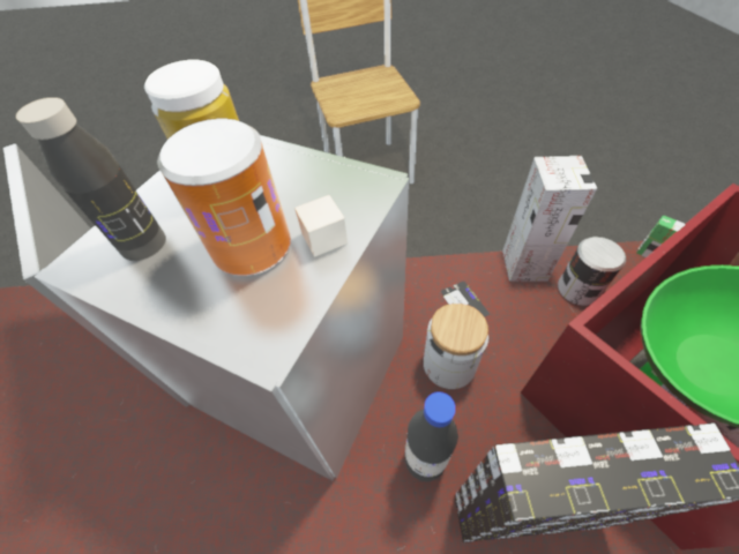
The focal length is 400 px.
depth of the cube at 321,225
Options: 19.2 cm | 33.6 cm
33.6 cm
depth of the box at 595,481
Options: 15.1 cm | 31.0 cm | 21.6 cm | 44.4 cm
31.0 cm
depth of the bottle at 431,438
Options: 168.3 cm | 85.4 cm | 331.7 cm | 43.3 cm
43.3 cm
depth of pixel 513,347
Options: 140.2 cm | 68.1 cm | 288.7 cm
68.1 cm
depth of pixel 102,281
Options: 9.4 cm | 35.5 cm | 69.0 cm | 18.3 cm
35.5 cm
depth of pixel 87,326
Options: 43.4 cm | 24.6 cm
43.4 cm
